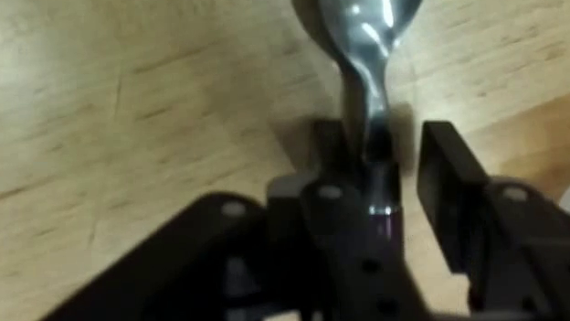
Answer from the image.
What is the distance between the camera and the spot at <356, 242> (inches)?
4 in

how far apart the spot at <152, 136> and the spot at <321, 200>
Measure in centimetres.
5 cm

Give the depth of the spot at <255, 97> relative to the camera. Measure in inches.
6 in

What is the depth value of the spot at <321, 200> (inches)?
5 in

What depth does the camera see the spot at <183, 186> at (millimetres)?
165 mm

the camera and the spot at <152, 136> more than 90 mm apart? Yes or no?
Yes

